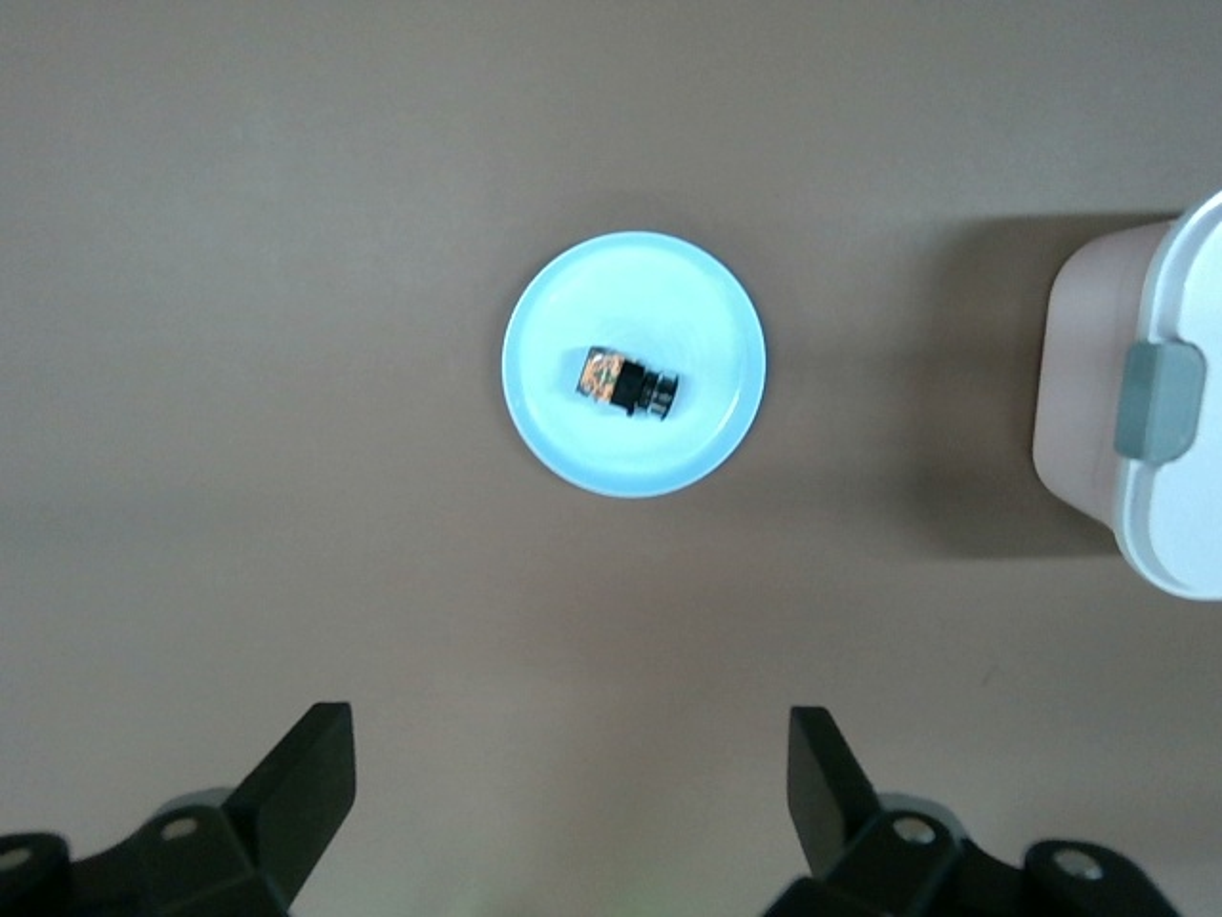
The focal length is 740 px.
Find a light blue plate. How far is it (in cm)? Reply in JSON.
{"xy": [652, 297], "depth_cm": 52.6}
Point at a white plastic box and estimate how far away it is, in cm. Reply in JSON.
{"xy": [1131, 381], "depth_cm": 40.3}
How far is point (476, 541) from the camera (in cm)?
57.0
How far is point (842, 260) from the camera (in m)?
0.528
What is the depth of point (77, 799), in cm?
61.5
